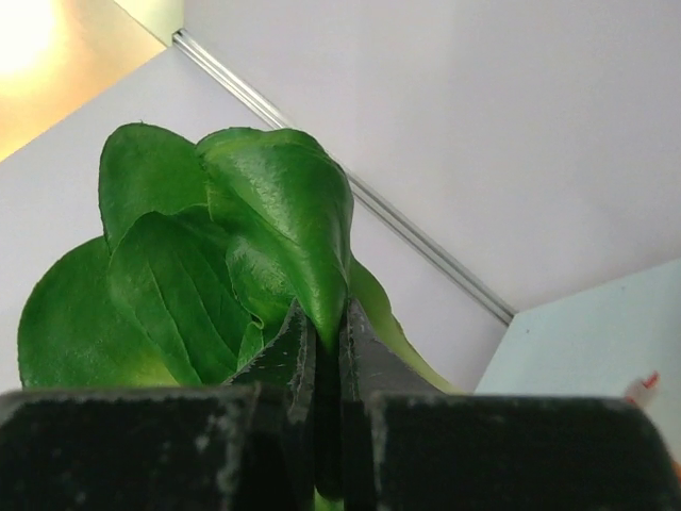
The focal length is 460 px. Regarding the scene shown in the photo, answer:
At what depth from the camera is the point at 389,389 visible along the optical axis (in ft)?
0.257

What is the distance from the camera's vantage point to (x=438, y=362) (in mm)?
917

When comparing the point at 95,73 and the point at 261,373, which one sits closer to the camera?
the point at 261,373

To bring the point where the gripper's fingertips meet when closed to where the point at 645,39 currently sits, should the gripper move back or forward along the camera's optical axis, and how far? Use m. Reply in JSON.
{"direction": "forward", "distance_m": 0.350}

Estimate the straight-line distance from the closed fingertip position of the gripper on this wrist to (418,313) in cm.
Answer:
81.1

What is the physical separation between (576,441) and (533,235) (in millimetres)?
815

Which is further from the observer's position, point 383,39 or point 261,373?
point 383,39

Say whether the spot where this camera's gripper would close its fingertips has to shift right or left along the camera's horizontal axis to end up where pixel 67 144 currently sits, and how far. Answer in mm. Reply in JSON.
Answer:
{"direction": "left", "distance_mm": 494}

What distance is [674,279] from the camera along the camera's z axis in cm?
62.6

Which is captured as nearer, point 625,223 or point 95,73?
point 625,223

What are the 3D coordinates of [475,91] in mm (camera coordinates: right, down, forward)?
(194, -237, 663)

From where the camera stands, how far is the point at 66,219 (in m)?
0.773

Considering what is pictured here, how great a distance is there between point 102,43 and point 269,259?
1271mm

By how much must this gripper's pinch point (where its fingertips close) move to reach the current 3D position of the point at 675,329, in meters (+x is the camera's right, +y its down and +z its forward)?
(0.411, 0.072, 0.411)

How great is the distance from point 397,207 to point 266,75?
37.4cm

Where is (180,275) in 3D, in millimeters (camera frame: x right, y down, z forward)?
(-45, 5, 126)

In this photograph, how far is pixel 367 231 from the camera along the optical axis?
0.962 metres

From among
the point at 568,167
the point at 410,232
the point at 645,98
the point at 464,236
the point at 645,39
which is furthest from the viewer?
the point at 410,232

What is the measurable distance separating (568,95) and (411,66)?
230 millimetres

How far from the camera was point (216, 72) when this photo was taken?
957mm

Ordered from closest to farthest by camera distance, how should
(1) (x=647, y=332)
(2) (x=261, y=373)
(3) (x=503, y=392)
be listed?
(2) (x=261, y=373) → (1) (x=647, y=332) → (3) (x=503, y=392)

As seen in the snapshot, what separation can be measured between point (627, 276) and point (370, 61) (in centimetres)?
53.0

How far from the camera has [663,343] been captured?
560mm

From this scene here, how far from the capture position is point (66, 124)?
832 mm

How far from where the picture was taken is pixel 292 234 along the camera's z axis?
0.108 metres

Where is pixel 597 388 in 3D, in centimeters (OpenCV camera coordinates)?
(33.6, 17.3, 59.9)
